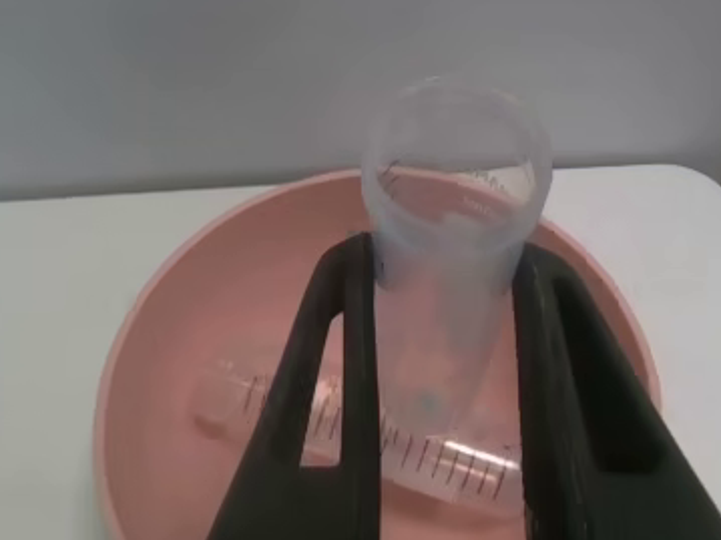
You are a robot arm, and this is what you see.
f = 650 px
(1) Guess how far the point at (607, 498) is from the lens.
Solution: 2.8 inches
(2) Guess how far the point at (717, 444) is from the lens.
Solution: 9.2 inches
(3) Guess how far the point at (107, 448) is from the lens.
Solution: 6.5 inches
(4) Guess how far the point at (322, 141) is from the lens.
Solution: 11.5 inches
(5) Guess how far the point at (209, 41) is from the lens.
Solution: 9.8 inches
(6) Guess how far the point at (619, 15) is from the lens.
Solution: 9.6 inches
